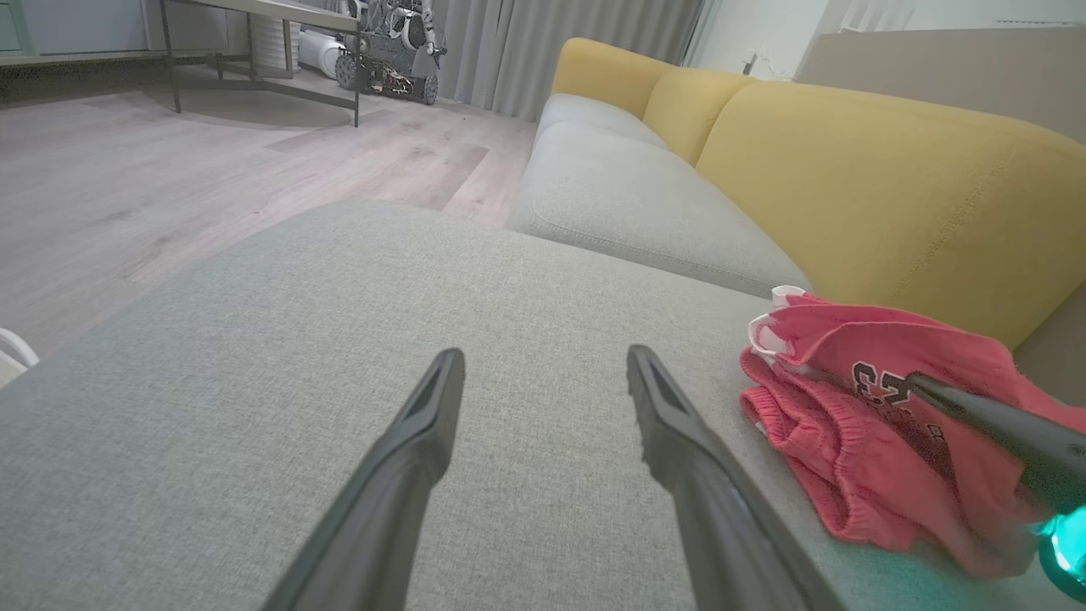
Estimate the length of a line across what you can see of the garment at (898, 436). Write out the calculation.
Physical size ≈ 12.6 cm
Endpoints: (864, 542), (937, 321)
Size in the image = √((937 - 864)² + (542 - 321)²) = 233 px
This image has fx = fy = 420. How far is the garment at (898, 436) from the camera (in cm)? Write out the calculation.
Depth = focal length · physical size / size in the image = 420 · 12.6 / 233 = 22.7 cm
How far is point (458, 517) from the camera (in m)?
0.197
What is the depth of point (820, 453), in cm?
23.6
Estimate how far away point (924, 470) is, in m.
0.214
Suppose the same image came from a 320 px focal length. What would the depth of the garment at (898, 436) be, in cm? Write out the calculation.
Depth = focal length · physical size / size in the image = 320 · 12.6 / 233 = 17.3 cm
